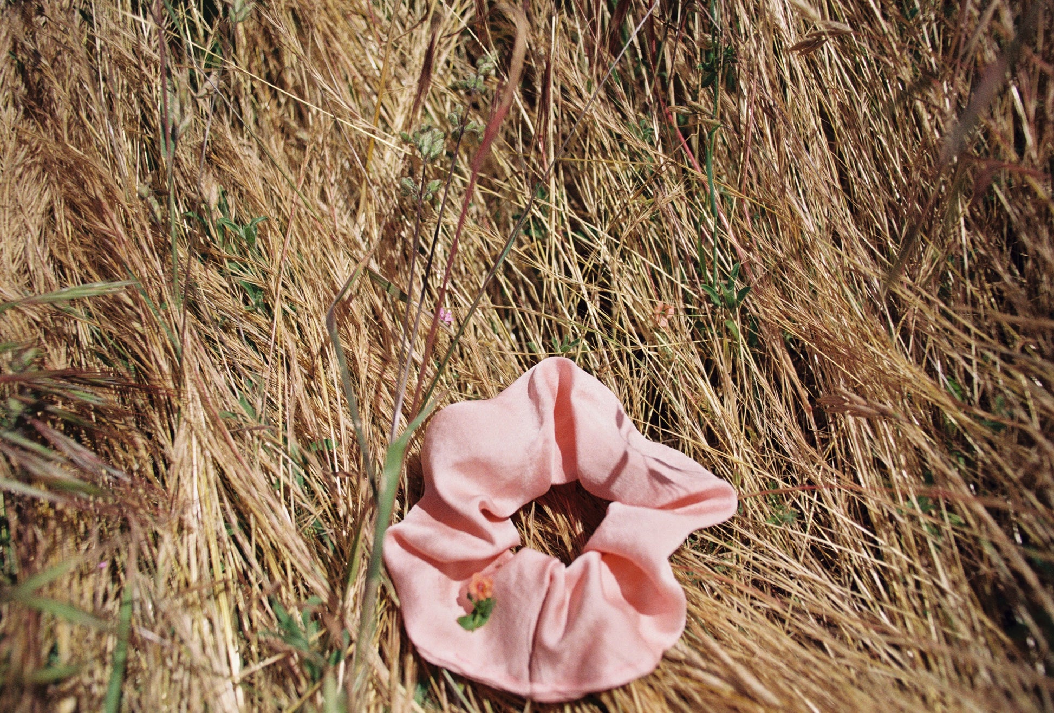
**Question:** How far should the jaws open to grab the pink silk scrunchie? Reply in plain English.
**Answer:** Just about 11.0 centimeters.

